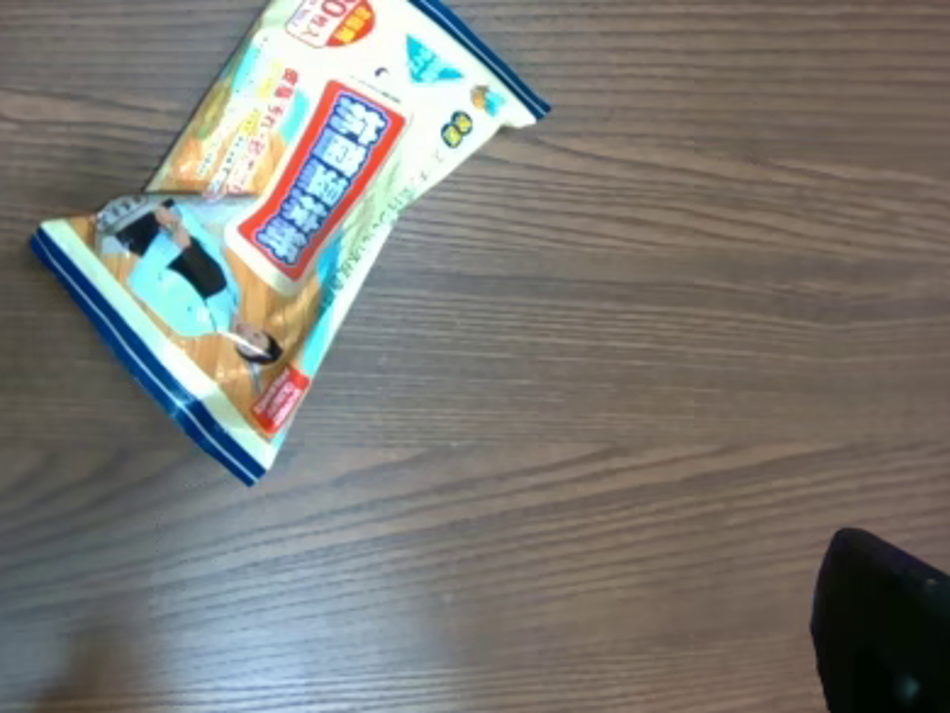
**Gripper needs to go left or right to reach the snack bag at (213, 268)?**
Left

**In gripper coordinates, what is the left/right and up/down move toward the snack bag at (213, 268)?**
7.3 cm to the left / 6.7 cm down

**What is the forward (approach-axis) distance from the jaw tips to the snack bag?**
23.7 cm

